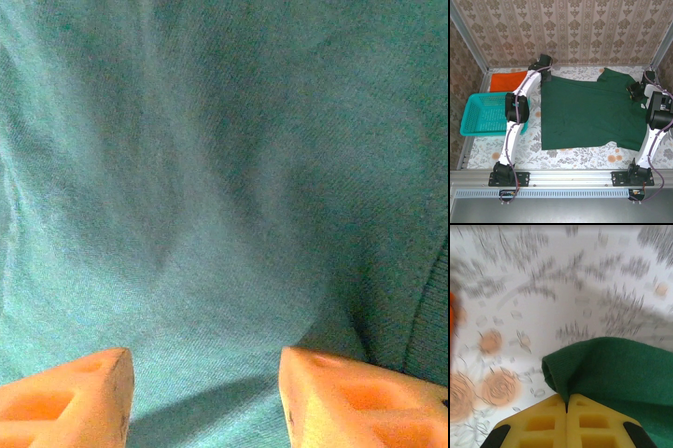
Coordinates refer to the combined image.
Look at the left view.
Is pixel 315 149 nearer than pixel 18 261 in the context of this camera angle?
Yes

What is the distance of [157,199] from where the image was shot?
0.11 m

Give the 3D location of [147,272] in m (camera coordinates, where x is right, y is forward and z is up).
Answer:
(-0.024, 0.113, -0.015)

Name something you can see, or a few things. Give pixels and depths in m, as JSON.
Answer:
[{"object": "green t-shirt", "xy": [200, 186], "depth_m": 0.095}]

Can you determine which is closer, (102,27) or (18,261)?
(102,27)

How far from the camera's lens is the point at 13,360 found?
0.17 m

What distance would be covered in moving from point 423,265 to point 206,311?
55 mm

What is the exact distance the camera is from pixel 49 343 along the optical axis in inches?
5.86

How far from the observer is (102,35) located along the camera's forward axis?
9.7 cm

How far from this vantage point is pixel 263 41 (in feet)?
0.27

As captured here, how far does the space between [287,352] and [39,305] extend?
10.7 cm

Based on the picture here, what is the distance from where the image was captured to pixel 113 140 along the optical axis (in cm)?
10.6

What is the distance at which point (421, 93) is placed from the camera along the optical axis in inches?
2.79

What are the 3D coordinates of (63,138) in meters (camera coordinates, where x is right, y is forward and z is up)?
(-0.053, 0.116, 0.028)

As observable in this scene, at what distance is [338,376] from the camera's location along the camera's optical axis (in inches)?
2.89

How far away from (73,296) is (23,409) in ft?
0.23

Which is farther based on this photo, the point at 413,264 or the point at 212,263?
the point at 212,263

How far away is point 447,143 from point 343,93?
0.02m
